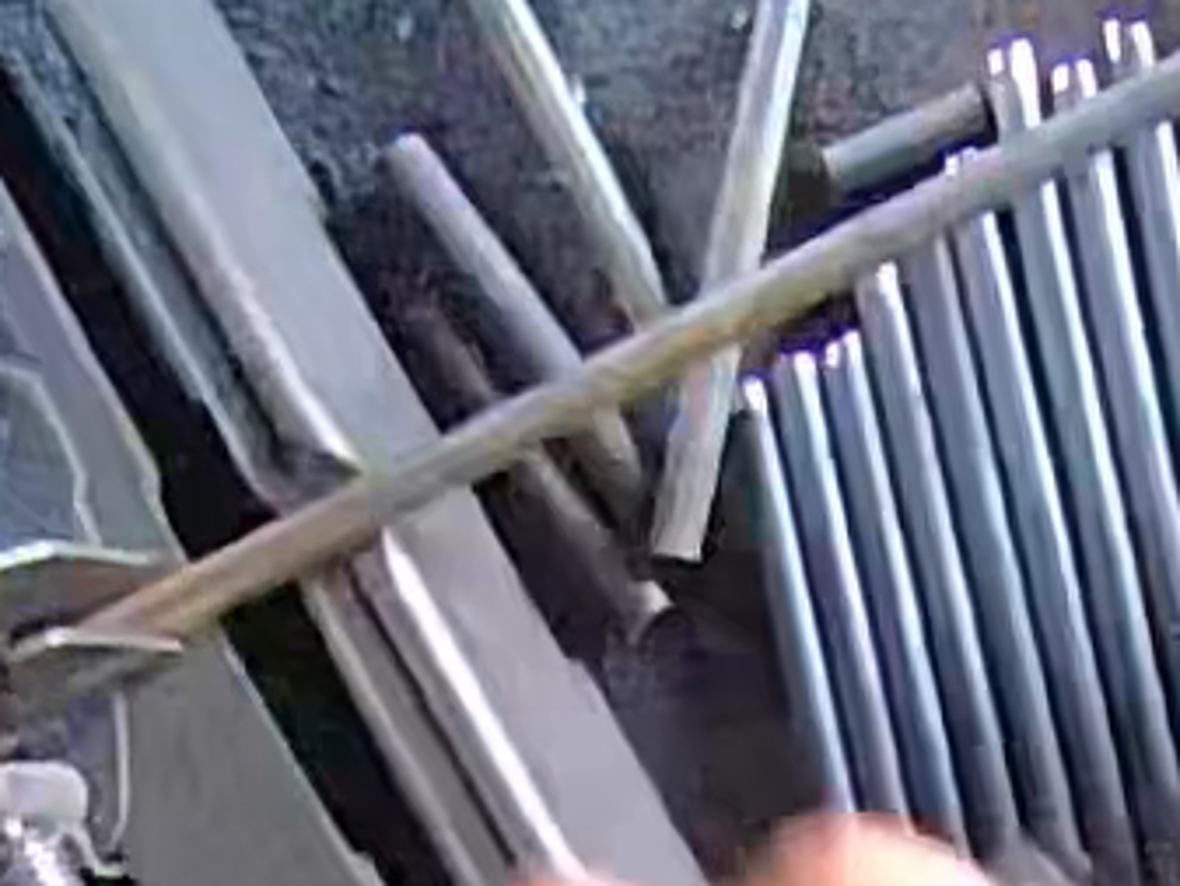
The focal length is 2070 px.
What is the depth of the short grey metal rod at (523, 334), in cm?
49.5
